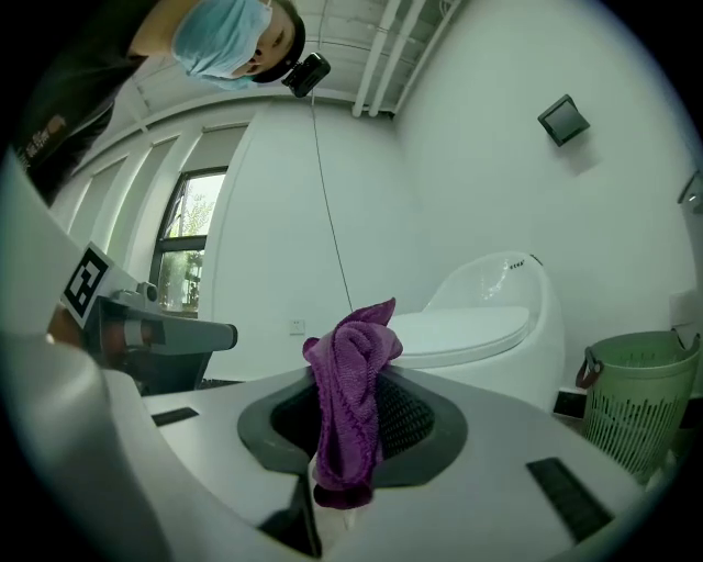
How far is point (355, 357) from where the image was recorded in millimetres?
87

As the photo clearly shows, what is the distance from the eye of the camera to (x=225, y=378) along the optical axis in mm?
740

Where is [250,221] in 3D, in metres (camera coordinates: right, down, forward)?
(-0.684, -0.405, 0.960)

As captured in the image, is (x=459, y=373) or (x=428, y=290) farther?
(x=428, y=290)

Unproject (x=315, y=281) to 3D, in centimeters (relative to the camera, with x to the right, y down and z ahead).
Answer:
(-23.1, -0.3, 98.2)

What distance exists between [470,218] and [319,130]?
5.111 ft

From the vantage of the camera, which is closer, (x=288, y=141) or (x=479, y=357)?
(x=479, y=357)

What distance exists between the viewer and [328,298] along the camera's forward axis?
982mm

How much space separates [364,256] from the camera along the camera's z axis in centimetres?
108.1

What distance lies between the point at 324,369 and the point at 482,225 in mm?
1014

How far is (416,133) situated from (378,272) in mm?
1353

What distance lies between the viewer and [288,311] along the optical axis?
91.5cm

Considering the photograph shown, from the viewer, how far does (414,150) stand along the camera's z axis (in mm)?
1220

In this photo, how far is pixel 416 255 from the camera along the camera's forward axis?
117.5 centimetres

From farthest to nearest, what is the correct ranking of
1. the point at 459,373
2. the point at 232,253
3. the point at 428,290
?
the point at 428,290, the point at 232,253, the point at 459,373

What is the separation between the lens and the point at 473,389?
6.4 cm

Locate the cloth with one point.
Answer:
[349,408]

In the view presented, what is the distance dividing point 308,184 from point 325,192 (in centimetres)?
14.8
